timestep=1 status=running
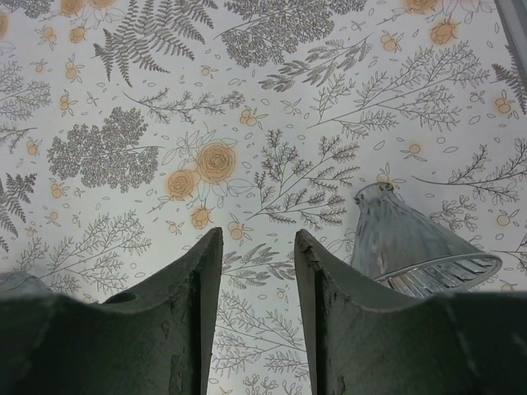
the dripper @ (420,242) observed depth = 22.3 centimetres.
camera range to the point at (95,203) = 33.1 centimetres.
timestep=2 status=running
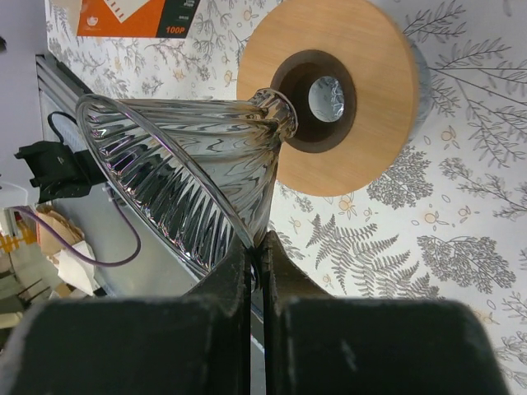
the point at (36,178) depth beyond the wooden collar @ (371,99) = 28.1 centimetres.
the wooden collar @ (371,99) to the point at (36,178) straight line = 47.4 centimetres.
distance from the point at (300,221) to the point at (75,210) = 68.9 centimetres.
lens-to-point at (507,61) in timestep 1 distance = 27.0 centimetres.
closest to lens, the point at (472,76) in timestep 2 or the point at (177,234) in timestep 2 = The point at (177,234) in timestep 2.
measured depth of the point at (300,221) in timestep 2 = 37.3 centimetres.
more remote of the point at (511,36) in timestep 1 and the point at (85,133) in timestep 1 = The point at (85,133) in timestep 1.
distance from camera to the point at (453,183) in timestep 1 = 26.9 centimetres.
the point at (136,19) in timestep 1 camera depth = 34.1 centimetres.
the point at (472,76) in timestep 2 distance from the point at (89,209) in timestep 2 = 77.7 centimetres.
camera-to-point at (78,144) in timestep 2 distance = 67.1 centimetres.
